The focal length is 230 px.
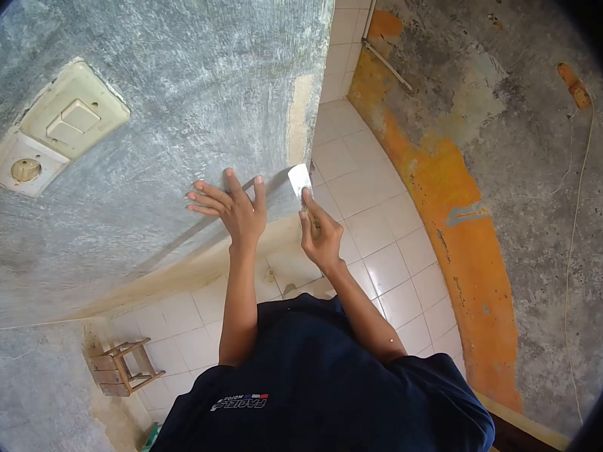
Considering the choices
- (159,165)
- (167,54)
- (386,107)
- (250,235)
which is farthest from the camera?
(386,107)

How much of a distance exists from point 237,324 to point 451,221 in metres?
1.590

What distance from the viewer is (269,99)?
8.52 inches

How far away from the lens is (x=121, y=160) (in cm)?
18.8

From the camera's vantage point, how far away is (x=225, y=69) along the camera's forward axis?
0.505ft

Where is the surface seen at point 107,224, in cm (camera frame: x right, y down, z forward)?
(-32.0, -0.6, 28.5)

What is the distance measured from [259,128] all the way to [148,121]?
13.4cm

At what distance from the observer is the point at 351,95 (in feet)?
6.049

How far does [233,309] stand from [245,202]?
20.3cm

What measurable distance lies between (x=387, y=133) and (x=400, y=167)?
0.300 m

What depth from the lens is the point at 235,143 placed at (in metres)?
0.271

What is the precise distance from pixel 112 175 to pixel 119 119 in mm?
102

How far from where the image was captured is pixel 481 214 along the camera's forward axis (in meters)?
1.104

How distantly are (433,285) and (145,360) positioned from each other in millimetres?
2369

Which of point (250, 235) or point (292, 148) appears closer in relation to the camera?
point (292, 148)

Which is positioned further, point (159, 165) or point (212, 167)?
point (212, 167)

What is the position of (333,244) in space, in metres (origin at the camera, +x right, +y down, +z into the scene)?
(0.061, 0.034, 0.442)

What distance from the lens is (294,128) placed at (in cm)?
29.1

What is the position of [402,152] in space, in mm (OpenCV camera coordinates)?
(801, -579, 1652)

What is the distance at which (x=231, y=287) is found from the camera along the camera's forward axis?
0.420 meters

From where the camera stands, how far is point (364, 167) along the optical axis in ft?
5.844

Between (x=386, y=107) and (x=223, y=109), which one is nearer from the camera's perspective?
(x=223, y=109)

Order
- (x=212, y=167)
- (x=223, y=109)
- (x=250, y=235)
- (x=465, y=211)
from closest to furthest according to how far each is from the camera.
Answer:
(x=223, y=109)
(x=212, y=167)
(x=250, y=235)
(x=465, y=211)
